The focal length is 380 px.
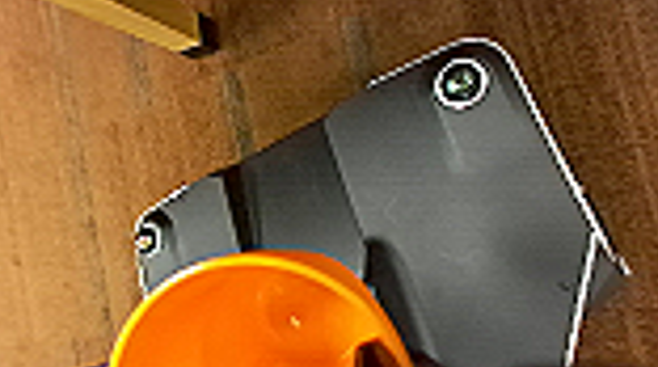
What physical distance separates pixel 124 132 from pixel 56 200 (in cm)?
36.8

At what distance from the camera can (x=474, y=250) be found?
0.411 m

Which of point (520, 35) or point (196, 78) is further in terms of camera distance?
point (196, 78)

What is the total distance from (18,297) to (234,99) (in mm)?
1086

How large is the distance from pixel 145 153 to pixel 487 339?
948mm

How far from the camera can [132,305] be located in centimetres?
106.0

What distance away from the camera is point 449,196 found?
0.427 m

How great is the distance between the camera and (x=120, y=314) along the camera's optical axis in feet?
3.548

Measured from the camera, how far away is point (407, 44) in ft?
2.415

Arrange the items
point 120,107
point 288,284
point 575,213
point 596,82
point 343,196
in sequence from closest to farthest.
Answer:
1. point 288,284
2. point 575,213
3. point 343,196
4. point 596,82
5. point 120,107

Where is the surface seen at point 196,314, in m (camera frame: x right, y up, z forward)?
(-0.052, -0.051, 0.148)

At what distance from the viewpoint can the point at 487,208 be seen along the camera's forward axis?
40.9 cm

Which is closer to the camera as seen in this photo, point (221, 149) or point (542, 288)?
point (542, 288)

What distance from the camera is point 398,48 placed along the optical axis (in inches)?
29.28

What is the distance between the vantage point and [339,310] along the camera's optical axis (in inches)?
6.12

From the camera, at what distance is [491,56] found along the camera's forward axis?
0.422 metres

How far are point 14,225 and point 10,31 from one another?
0.658 m

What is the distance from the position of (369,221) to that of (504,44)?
0.430 m

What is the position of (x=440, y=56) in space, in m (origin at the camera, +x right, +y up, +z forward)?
(0.129, 0.147, 0.445)

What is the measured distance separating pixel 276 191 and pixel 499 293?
0.335 meters

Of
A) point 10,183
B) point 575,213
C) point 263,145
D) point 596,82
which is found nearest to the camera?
point 575,213

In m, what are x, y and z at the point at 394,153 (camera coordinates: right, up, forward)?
(0.078, 0.035, 0.459)

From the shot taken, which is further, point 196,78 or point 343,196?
point 196,78
